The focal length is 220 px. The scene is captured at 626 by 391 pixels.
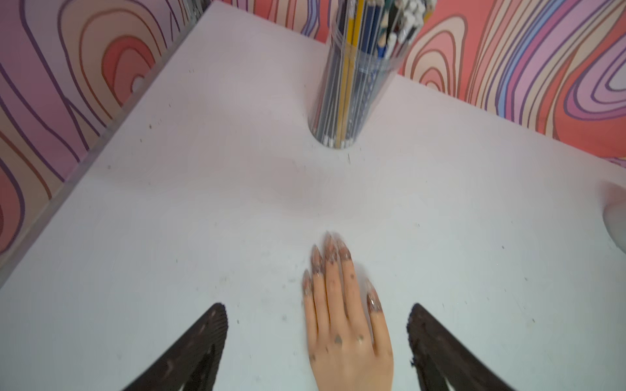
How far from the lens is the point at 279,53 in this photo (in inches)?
14.91

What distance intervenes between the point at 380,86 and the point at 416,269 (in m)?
0.225

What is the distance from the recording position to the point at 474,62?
0.388 metres

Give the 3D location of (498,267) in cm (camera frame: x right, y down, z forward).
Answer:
(27.4, 10.4, 32.3)

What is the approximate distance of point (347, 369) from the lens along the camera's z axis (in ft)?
0.709

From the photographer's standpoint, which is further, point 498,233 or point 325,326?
point 498,233

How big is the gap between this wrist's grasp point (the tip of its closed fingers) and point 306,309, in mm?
169

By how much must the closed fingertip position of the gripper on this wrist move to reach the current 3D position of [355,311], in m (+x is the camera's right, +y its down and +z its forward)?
(0.046, 0.069, 0.141)

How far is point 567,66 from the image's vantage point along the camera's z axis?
359 mm

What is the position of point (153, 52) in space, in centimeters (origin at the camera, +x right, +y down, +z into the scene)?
(-25.8, -21.2, 35.2)

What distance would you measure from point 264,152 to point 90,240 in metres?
0.216

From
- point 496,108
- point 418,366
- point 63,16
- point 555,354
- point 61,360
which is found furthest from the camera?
point 496,108

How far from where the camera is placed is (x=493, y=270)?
0.319 meters

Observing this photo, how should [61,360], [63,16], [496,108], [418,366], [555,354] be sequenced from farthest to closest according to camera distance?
[496,108], [555,354], [63,16], [61,360], [418,366]

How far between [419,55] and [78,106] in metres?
0.521

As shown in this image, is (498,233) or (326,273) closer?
(326,273)

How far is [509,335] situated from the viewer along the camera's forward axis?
0.291m

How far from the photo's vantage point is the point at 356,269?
0.925ft

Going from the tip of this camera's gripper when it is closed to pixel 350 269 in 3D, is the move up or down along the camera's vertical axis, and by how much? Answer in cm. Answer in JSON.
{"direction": "down", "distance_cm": 3.6}

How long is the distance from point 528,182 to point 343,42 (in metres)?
0.423

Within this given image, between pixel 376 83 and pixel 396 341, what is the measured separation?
28.2 centimetres

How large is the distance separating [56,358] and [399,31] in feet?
1.362

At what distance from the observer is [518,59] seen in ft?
1.210

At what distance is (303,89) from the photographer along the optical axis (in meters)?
0.364

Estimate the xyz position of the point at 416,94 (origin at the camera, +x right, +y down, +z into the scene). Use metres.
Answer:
(0.197, -0.176, 0.418)

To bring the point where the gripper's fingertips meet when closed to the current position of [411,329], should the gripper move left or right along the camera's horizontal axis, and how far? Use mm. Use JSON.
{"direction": "right", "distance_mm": 41}
